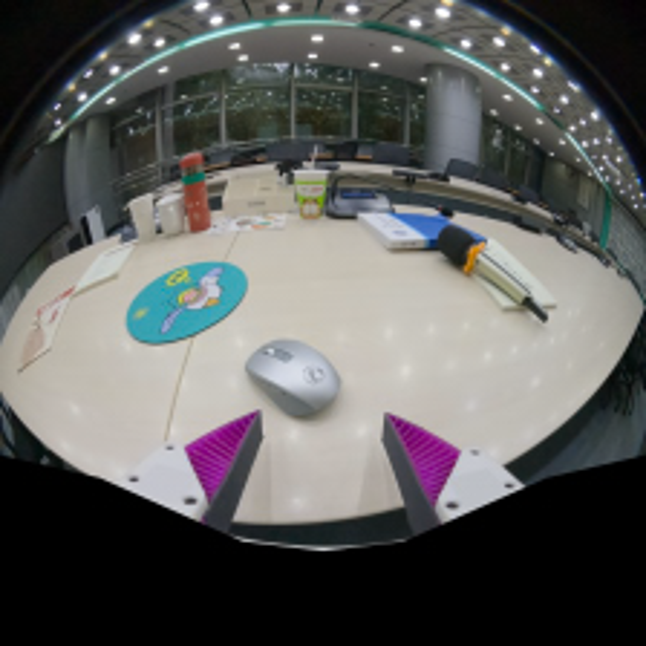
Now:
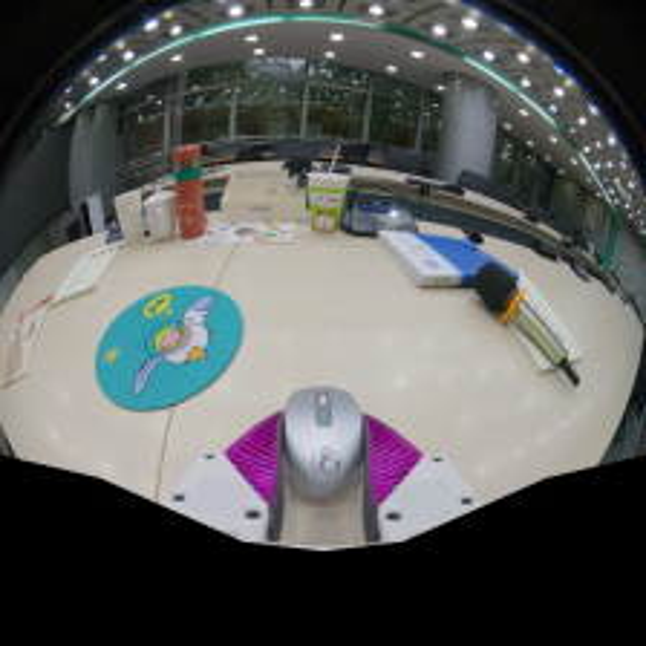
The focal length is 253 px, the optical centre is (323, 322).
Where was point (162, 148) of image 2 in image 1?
[156, 159]
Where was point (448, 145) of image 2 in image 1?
[435, 136]
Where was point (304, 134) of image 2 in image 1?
[294, 135]
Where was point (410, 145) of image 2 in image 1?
[400, 139]
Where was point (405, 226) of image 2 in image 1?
[383, 209]
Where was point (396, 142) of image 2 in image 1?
[385, 137]
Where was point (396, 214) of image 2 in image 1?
[375, 199]
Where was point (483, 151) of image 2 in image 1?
[469, 139]
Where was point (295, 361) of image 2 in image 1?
[286, 300]
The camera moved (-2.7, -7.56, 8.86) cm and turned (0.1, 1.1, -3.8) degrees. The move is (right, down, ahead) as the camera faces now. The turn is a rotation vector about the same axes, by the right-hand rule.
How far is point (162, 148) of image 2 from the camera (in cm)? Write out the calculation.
Same point in image 1: (156, 159)
Lens distortion: too large to triangulate
Estimated depth: about 324.2 cm
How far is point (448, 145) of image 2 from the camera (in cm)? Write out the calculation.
Same point in image 1: (435, 136)
Lens distortion: too large to triangulate
Estimated depth: about 289.1 cm
